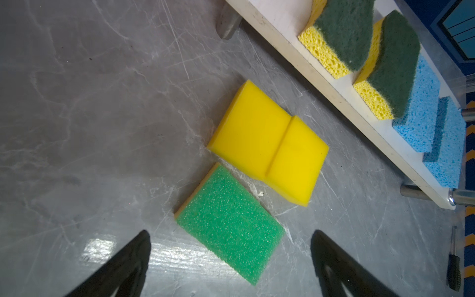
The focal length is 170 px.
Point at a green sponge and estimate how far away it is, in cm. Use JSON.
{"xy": [229, 226], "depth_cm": 17.6}
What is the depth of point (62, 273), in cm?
13.8
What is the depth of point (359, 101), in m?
0.203
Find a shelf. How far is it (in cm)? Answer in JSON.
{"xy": [280, 18], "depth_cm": 16.0}
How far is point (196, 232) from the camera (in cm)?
16.2
